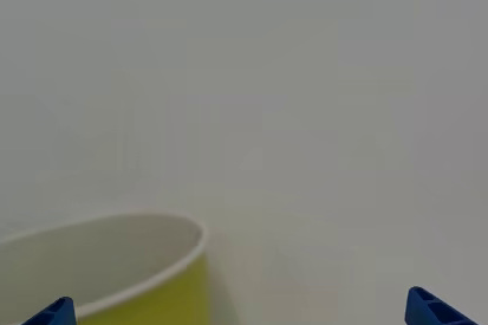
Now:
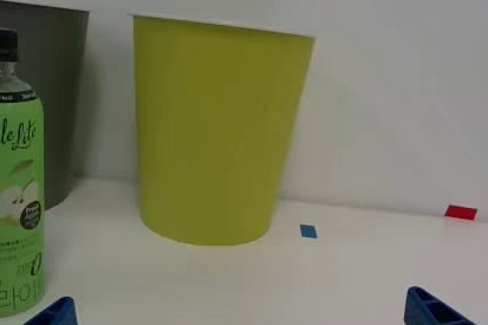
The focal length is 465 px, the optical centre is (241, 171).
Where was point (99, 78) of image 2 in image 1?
out of view
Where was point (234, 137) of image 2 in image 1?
out of view
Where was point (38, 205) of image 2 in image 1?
out of view
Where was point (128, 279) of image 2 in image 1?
out of view
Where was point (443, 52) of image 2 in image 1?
[423, 173]
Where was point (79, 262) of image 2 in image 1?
out of view
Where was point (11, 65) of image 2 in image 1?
out of view
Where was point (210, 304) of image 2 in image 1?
out of view
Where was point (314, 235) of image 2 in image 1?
out of view
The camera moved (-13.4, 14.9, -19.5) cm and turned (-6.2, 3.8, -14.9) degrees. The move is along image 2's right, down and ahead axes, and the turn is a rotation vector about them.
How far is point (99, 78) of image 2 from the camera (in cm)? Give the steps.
Same point in image 1: out of view, so can't triangulate
Estimated depth ≈ 61.0 cm
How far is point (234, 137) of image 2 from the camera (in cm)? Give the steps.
Same point in image 1: out of view, so can't triangulate
Estimated depth ≈ 45.9 cm
